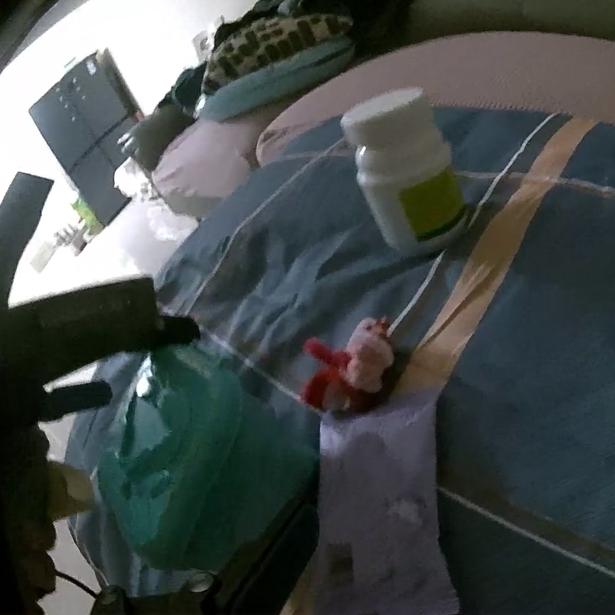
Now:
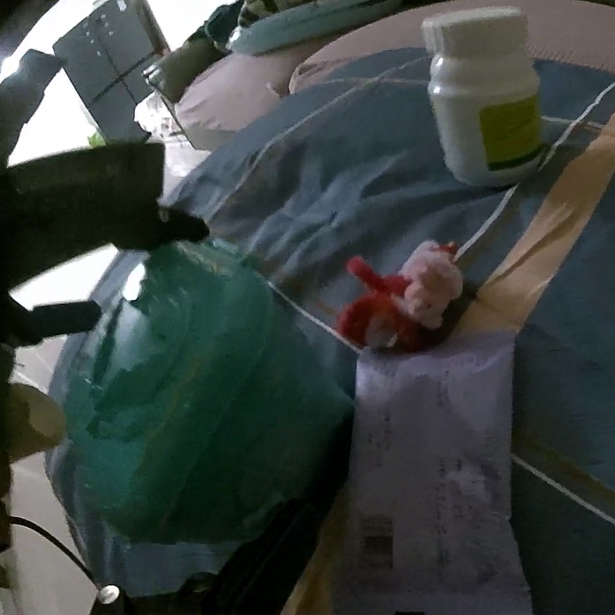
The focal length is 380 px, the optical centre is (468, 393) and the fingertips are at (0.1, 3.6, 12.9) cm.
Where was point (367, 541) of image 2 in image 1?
[334, 565]
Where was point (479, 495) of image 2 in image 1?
[414, 522]
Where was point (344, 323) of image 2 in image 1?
[306, 394]
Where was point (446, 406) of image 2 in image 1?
[385, 454]
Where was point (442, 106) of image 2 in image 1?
[369, 192]
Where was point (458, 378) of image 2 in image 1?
[393, 432]
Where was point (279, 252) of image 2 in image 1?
[254, 333]
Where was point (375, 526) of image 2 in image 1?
[338, 553]
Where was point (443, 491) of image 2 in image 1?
[388, 521]
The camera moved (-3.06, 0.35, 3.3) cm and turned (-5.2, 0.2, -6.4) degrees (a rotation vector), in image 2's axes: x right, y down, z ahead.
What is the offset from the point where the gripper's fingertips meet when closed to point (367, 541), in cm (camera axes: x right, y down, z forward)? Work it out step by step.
Same point in image 1: (334, 565)
Lens distortion: too large to triangulate
Depth by eye ≈ 11.3 cm
Right of the camera ≈ -3.3 cm
Down from the camera ≈ 4.8 cm
From the fingertips = (right, down, depth) - fingertips = (-3.3, 4.8, 11.3) - (0.1, 3.6, 12.9) = (-3.4, 1.2, -1.6) cm
If I closed now, would that point be between the fingertips? maybe
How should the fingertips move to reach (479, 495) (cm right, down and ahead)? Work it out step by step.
Same point in image 1: (414, 522)
Lens distortion: small
With the camera's turn undone = (414, 522) rotated by (5.2, -0.2, 6.4) degrees = (402, 478)
Parallax in x = 402 - 479 = -77 px
Pixels from centre = 402 - 468 = -66 px
Depth = (focal length * move right - pixels from centre * move ahead) / parallax = (380 * (-3.06) - (-66) * 3.3) / (-77) = (-1162.8 - (-217.8)) / (-77) = -945 / (-77) = 12.3 cm
Right of the camera = (x - centre x) * depth / focal length = (479 - 468) * 12.3 / 380 = 0.4 cm
Down from the camera = (y - centre y) * depth / focal length = (495 - 393) * 12.3 / 380 = 3.3 cm
From the fingertips = (right, down, depth) - fingertips = (0.4, 3.3, 12.3) - (0.1, 3.6, 12.9) = (0.3, -0.3, -0.6) cm
If I closed now, would that point be between the fingertips? yes
